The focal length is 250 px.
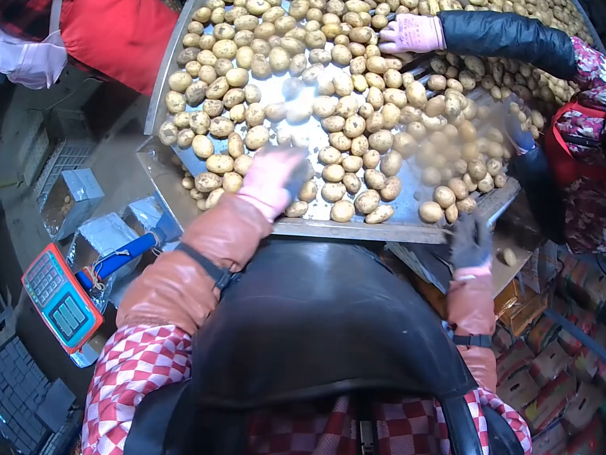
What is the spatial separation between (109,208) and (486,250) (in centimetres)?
209.0

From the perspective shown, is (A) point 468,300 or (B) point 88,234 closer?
(A) point 468,300

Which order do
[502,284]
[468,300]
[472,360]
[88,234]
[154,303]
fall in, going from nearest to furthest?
[154,303] < [472,360] < [468,300] < [502,284] < [88,234]

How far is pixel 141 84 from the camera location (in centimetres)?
56.7

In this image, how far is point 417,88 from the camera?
16.23 inches

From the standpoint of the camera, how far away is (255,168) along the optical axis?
0.413 m

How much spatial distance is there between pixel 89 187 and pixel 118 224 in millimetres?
648

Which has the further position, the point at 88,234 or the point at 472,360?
the point at 88,234

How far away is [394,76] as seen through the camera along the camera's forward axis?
0.430 m

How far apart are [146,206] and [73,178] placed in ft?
2.362

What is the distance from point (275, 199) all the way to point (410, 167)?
1.139ft

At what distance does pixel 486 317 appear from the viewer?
1.092 ft

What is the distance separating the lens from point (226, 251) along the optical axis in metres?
0.349

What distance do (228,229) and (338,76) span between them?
0.380 meters

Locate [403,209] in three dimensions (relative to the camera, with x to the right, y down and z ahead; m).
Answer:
(0.238, -0.042, 0.555)

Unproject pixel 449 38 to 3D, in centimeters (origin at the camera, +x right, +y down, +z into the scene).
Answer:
(28.6, -37.3, 31.6)

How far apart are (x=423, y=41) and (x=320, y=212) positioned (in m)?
0.446

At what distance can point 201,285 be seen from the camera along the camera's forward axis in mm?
321

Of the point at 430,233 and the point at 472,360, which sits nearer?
the point at 472,360

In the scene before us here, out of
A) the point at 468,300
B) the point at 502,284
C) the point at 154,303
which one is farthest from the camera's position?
the point at 502,284

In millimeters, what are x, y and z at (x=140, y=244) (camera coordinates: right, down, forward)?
(-630, 63, 820)

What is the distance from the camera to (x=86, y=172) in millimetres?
1211

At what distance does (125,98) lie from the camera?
125.2 centimetres
